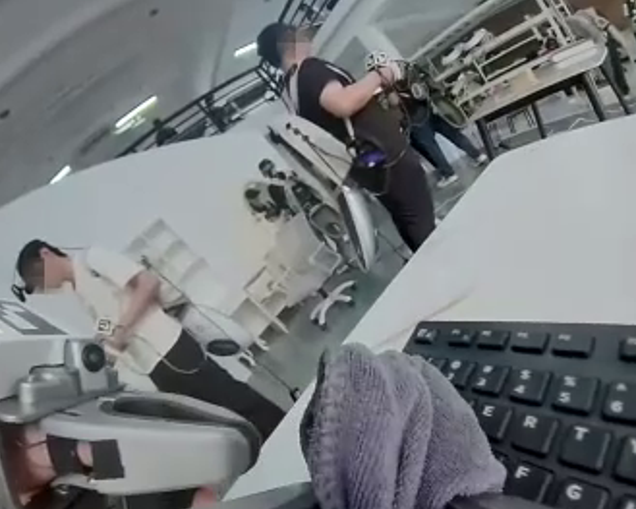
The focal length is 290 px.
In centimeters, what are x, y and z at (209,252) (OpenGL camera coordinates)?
(-118.4, 4.9, -327.7)

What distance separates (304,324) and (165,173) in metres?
2.331

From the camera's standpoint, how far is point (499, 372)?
10.3 cm

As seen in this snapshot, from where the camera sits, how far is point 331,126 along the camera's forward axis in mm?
1285

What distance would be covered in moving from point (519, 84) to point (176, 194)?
3297 millimetres

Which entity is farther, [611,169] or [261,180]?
[261,180]

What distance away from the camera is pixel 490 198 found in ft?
1.039

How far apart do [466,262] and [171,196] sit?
11.837 feet

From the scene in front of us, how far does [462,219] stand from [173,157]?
381.5 cm

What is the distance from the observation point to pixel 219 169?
144.13 inches

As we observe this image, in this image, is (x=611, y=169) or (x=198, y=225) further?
(x=198, y=225)

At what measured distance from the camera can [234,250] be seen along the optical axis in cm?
339.7

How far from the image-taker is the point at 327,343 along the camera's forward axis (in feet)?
7.185

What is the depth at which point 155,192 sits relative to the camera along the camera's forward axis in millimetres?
3248

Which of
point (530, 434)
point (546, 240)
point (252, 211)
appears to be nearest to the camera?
point (530, 434)

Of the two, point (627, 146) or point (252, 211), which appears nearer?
point (627, 146)

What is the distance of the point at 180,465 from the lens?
111 mm

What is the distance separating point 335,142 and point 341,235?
2177mm

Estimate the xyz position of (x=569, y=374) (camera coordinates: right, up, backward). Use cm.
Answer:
(9.3, -4.0, -7.6)

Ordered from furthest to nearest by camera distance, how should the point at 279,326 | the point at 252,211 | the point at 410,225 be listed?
the point at 252,211
the point at 279,326
the point at 410,225

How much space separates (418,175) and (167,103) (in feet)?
16.987

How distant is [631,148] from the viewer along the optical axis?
0.190 metres

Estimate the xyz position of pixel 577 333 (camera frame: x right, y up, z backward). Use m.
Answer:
(0.104, -0.027, -0.086)
